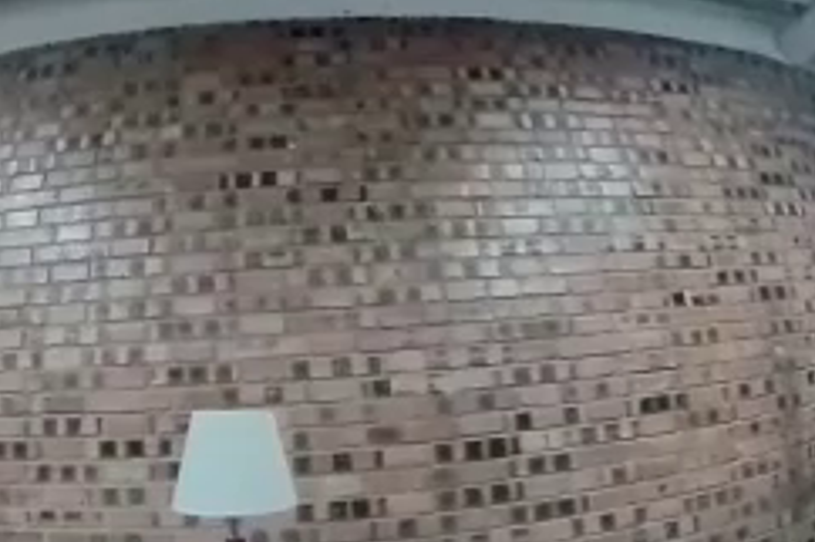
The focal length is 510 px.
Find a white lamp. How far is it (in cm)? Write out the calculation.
Pixel: (237, 472)
Edges: (176, 493), (294, 493)
Apparent span = 294 − 176 = 118 px
Actual span ≈ 19.5 cm
Depth = focal length × actual span / apparent span = 510 × 19.5 / 118 = 84.3 cm
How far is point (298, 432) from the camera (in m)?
1.259
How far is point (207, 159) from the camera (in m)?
1.426
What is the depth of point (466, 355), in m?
1.330
